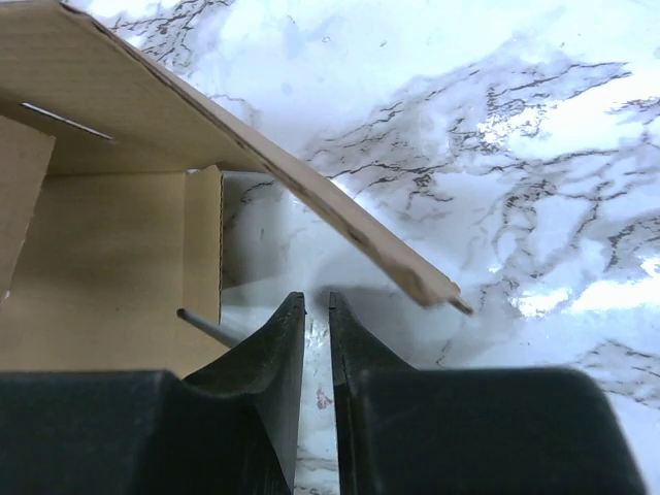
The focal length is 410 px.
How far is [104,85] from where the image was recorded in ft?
0.314

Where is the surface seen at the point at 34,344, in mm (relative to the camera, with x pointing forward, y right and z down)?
(210, -156, 50)

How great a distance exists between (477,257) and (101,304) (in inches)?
6.81

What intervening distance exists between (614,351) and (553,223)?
0.046 m

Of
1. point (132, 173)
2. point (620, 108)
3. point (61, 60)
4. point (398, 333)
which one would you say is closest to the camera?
point (61, 60)

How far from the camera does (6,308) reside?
0.210m

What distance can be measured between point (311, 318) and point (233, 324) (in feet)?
0.121

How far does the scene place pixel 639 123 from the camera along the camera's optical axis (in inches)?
4.70

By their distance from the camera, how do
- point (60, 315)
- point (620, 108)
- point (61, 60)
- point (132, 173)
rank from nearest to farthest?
point (61, 60)
point (620, 108)
point (132, 173)
point (60, 315)

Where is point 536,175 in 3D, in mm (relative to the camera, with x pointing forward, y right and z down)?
(130, 66, -24)

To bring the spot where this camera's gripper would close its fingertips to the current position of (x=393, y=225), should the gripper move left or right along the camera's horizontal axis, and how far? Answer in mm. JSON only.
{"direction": "right", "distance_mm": 28}

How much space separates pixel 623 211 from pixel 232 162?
133mm

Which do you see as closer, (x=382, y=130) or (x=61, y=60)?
(x=61, y=60)

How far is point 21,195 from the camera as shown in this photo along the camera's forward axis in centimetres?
10.6

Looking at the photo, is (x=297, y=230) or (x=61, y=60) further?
(x=297, y=230)

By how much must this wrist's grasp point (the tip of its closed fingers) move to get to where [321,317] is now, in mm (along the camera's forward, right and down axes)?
(12, 2, 7)

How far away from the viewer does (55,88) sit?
99 millimetres

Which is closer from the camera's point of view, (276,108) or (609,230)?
(609,230)

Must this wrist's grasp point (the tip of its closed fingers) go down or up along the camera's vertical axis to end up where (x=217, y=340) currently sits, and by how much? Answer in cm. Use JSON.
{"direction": "down", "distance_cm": 2.1}

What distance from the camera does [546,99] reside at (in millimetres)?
126

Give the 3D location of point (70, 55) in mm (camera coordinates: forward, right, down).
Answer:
(84, -55, -41)

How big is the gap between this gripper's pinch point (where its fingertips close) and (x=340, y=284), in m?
0.013

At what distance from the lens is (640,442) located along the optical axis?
131 mm

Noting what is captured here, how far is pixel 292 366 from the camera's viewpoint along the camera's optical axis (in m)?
0.107

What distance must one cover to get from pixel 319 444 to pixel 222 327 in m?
0.065

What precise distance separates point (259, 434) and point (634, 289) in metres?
0.124

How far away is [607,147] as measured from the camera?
0.123 meters
